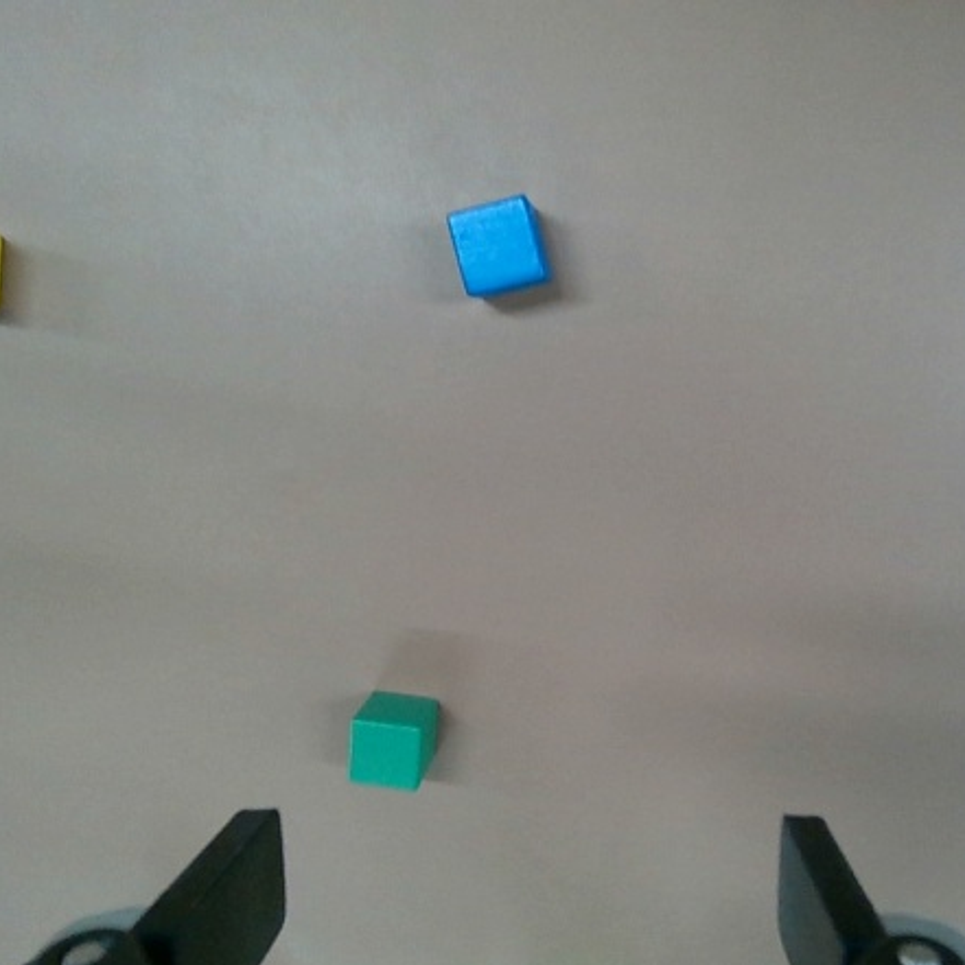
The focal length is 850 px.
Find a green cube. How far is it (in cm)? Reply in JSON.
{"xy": [394, 727], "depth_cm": 55.2}
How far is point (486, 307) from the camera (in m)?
0.556
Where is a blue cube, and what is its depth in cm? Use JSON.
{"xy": [495, 235], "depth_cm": 49.6}
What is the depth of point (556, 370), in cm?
56.3
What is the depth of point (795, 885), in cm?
13.7
